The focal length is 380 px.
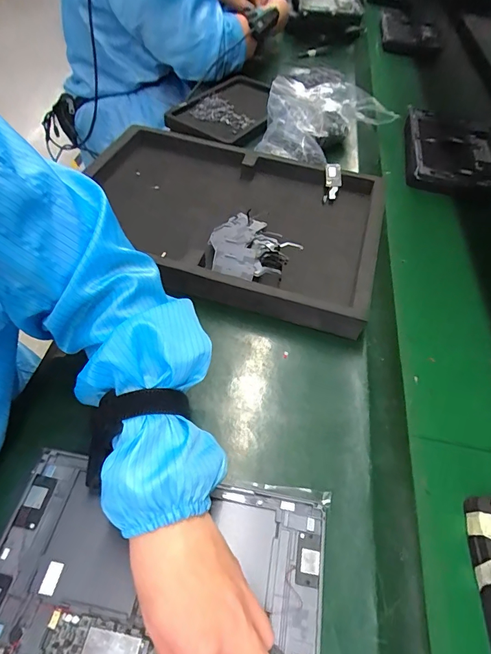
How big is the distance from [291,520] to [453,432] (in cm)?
20.4

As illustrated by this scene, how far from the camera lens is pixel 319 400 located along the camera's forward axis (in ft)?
1.296

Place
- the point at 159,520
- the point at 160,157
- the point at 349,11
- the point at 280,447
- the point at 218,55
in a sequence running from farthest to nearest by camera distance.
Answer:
the point at 349,11 → the point at 218,55 → the point at 160,157 → the point at 280,447 → the point at 159,520

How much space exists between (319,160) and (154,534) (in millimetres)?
567

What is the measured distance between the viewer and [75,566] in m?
0.300

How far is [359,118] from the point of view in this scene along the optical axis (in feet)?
2.452

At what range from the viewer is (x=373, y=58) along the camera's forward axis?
113.5cm

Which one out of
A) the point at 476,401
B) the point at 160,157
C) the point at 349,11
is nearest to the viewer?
the point at 476,401

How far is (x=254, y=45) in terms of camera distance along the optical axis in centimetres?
79.4

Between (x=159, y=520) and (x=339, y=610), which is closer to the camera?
(x=159, y=520)

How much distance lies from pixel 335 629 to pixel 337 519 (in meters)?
0.075

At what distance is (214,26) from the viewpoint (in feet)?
2.381

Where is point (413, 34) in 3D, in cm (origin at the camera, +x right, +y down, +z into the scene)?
(49.9, -86.9, 113.7)

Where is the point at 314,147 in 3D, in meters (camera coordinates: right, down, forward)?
(0.113, -0.295, 0.627)

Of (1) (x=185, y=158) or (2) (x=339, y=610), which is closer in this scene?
(2) (x=339, y=610)

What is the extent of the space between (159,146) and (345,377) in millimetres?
473

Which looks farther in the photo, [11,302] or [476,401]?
[476,401]

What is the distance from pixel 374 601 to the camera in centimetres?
29.6

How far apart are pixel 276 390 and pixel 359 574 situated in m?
0.173

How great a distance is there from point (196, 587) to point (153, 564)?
0.098 ft

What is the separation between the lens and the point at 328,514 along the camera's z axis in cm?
33.1

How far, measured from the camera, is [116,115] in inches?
35.36

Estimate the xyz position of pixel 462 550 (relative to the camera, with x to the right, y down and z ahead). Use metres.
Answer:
(0.192, 0.198, 0.338)
